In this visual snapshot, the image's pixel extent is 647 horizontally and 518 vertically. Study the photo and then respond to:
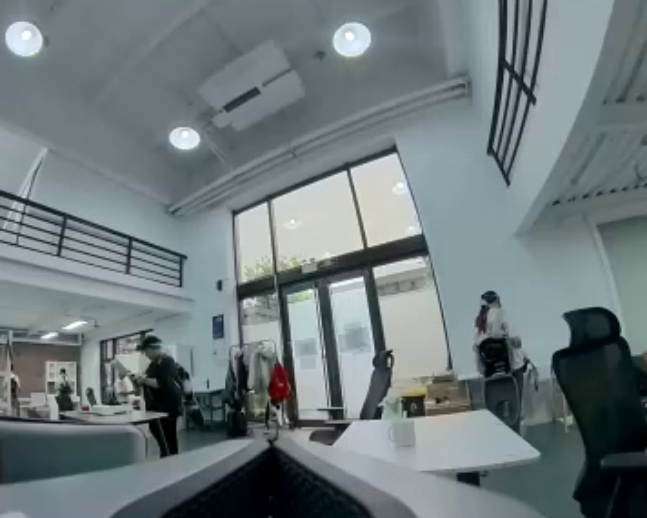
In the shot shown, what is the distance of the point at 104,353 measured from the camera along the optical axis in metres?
5.849

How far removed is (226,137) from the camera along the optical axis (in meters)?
5.268

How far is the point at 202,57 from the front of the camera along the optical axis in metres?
3.801

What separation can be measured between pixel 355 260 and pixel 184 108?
13.915 ft

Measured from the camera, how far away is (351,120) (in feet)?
14.483

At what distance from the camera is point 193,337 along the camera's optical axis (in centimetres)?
497.0

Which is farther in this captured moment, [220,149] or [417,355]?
[220,149]

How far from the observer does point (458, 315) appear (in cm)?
345.2

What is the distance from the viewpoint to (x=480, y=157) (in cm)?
386.1

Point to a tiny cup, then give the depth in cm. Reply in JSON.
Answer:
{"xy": [402, 431], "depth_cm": 95.5}

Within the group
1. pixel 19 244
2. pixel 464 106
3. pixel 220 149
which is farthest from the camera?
pixel 220 149

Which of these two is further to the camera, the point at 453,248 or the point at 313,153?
the point at 313,153

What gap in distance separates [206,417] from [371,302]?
3547mm

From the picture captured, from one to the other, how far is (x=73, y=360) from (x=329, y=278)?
7.928m

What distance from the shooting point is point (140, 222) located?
4.802 meters

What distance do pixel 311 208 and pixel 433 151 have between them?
227.2 cm

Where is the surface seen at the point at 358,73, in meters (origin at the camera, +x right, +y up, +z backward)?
(0.693, 3.196, -4.454)

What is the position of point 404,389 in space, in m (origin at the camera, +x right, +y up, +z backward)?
(1.175, -1.769, -3.529)
